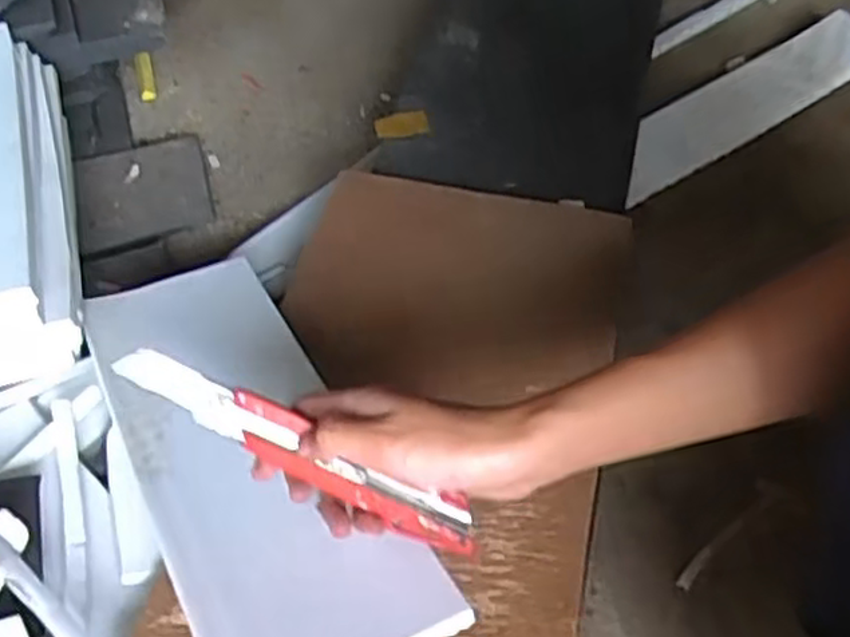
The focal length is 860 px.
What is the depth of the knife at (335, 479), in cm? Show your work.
Opposite edges: (124, 358), (473, 539)
True size parallel to the image plane ≈ 18.9 cm
Size in the image = √((473 - 124)² + (539 - 358)²) = 393 px
Distance from the camera = focal length × true size / size in the image = 860 × 18.9 / 393 = 41.4 cm
